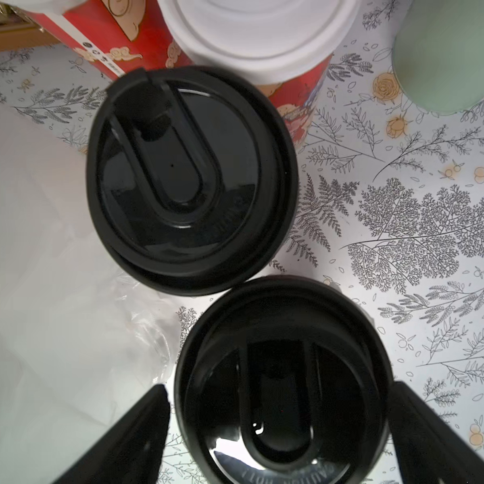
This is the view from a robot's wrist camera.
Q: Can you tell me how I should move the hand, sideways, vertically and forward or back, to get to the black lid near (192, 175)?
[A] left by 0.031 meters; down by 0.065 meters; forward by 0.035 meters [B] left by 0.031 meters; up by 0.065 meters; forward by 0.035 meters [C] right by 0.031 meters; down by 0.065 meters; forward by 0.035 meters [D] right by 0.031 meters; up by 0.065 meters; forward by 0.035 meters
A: [B]
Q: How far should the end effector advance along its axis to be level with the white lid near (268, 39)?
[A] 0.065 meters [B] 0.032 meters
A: [A]
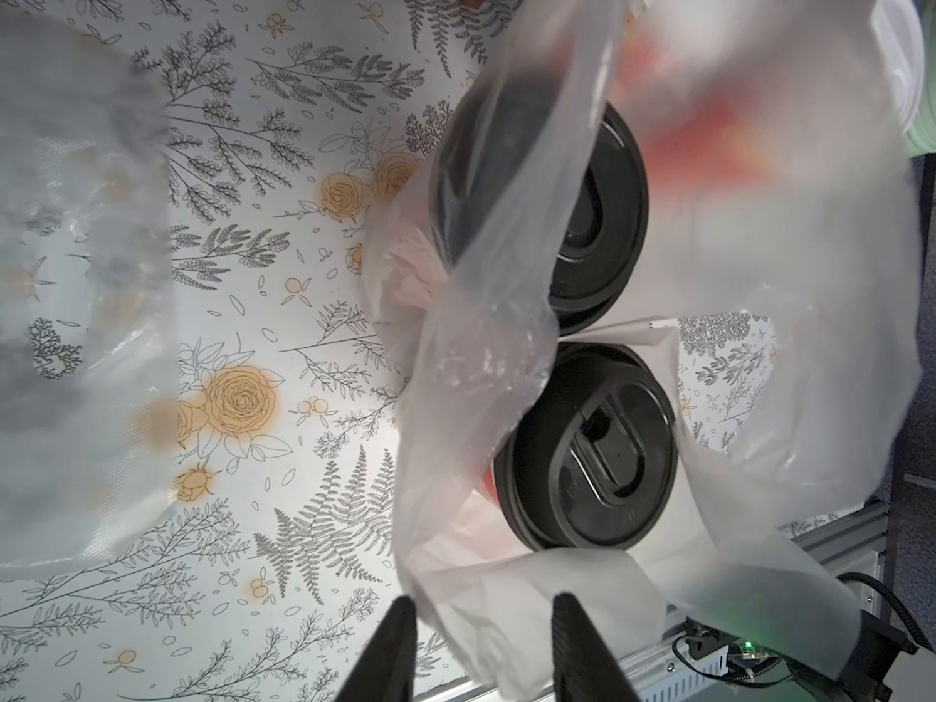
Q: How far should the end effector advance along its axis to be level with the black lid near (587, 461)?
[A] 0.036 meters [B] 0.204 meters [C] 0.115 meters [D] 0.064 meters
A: [D]
